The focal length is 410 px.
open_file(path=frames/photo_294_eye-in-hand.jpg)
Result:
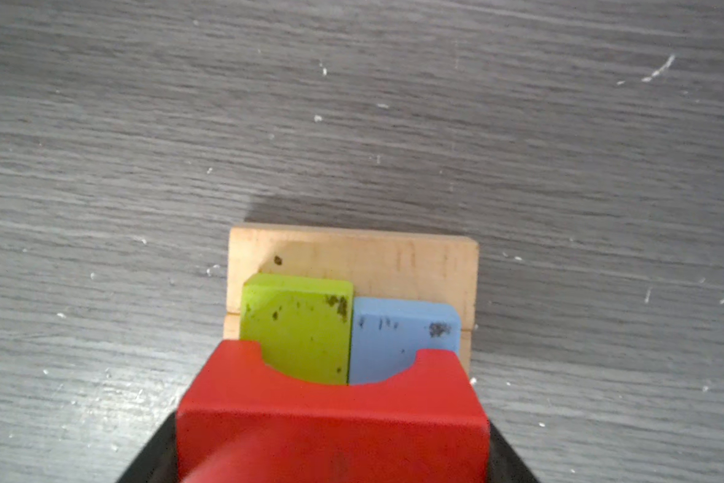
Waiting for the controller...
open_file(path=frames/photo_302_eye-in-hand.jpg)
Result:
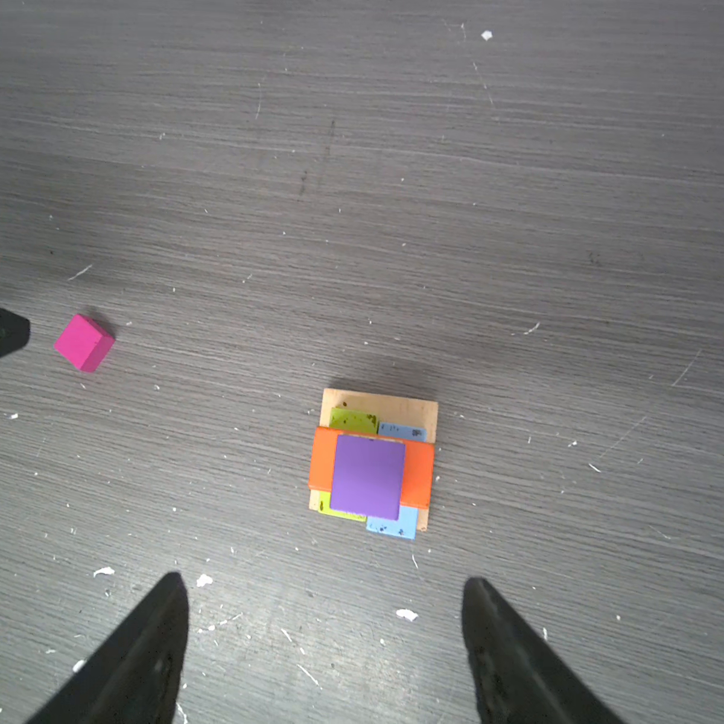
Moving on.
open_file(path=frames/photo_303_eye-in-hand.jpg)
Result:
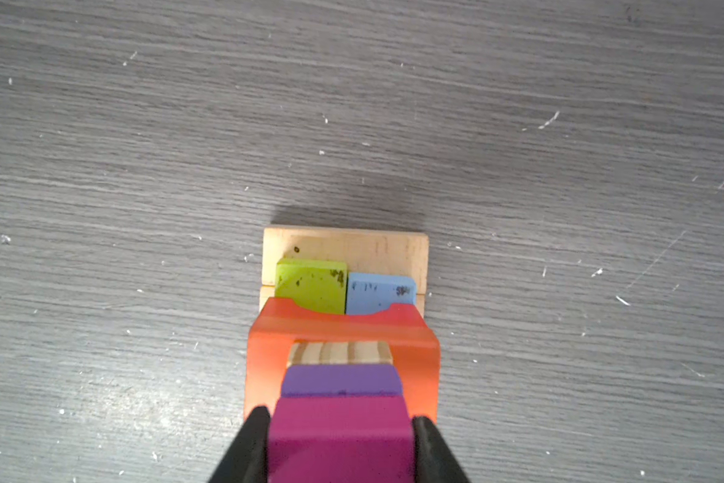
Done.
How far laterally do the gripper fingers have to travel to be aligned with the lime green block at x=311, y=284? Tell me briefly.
Best guess: 1.2 cm to the left.

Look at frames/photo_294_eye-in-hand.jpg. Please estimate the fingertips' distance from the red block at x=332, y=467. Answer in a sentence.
I'd put it at 1.7 cm.

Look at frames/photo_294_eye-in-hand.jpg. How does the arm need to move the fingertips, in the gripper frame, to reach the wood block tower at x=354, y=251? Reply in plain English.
About 0.4 cm to the right, 2.0 cm up and 4.0 cm forward.

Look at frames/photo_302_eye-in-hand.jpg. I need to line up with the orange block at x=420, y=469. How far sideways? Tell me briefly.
Probably 4.6 cm to the right.

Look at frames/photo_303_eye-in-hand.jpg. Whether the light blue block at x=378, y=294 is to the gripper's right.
yes

